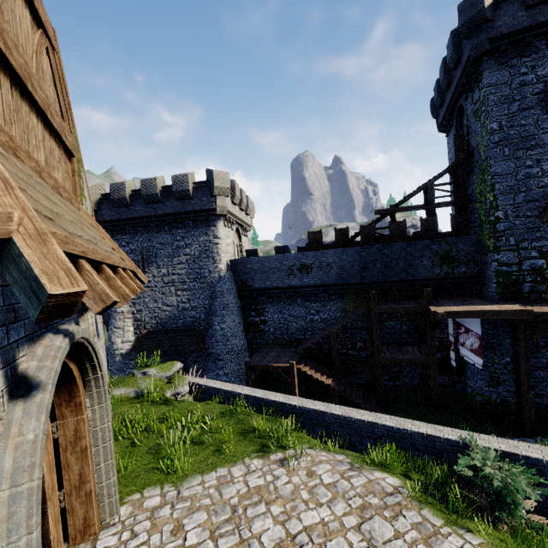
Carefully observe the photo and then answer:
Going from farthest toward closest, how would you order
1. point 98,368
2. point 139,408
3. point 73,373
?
point 139,408 > point 98,368 > point 73,373

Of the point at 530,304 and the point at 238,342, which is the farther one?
the point at 238,342

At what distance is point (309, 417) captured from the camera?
8.91m

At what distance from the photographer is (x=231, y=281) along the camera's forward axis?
2164 centimetres

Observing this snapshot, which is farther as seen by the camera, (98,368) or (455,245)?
(455,245)

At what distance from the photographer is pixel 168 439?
768 cm

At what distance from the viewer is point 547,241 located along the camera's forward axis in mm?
14781

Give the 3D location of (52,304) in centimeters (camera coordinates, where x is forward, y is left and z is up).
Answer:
(113, 91, -12)

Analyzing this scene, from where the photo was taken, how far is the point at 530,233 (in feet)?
49.3

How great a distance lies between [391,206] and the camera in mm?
20297

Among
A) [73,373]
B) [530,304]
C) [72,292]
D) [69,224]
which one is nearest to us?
[72,292]

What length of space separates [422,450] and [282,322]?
50.7 feet

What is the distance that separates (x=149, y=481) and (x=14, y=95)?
290 inches

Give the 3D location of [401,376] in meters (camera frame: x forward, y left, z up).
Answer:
(19.86, -9.22, -7.42)

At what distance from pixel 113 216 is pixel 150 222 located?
2.93 m

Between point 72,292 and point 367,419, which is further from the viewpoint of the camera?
point 367,419

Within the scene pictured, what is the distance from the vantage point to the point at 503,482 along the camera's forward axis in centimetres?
495

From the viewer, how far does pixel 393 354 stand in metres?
17.3

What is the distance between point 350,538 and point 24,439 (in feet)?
16.4

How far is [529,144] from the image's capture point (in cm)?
1484

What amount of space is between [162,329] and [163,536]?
18629 mm

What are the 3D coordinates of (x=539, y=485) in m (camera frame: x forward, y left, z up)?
(6.01, -5.83, -4.65)

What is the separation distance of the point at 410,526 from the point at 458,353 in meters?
17.5
